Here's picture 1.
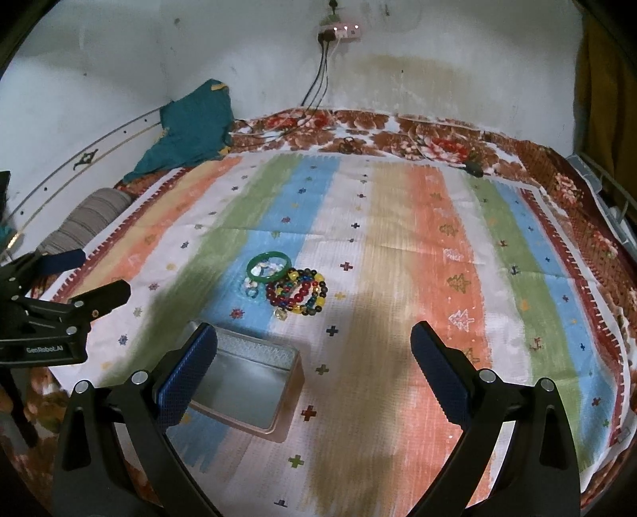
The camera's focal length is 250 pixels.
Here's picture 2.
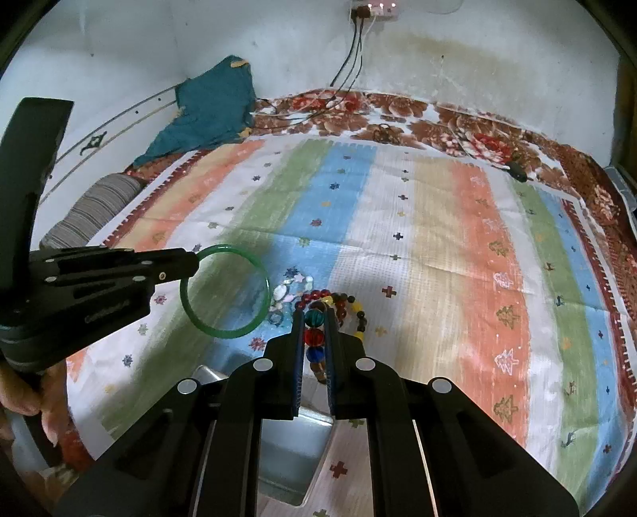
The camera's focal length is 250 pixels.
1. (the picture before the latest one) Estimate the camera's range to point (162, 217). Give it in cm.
54.7 cm.
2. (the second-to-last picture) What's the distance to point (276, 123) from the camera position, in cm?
91.9 cm.
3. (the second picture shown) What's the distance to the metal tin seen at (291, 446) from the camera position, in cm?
19.9 cm.
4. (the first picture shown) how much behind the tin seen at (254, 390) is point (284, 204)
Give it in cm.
28.2 cm.
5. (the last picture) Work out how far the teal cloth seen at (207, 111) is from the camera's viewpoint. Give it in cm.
74.2 cm.
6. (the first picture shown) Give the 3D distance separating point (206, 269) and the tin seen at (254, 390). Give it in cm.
23.7 cm.
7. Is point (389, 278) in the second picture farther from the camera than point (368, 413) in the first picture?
Yep.
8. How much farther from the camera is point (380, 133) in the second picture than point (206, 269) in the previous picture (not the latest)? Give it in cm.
25.2 cm.
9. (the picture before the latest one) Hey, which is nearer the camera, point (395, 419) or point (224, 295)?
Point (395, 419).
